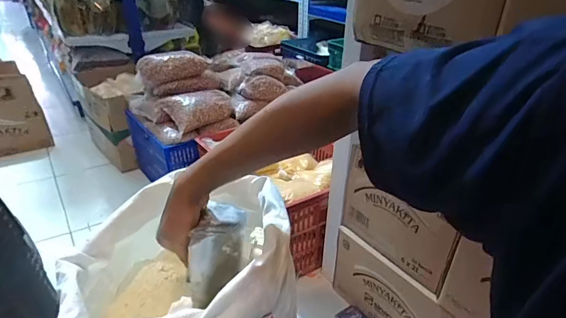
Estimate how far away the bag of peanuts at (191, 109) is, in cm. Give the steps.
Opposite edges: (168, 118), (230, 98)
Physical size ≈ 20.8 cm
Apparent size = √((230 − 168)² + (118 − 98)²) = 65 px
Focal length ≈ 370 px
Depth = focal length × physical size / apparent size = 370 × 20.8 / 65 = 118.4 cm
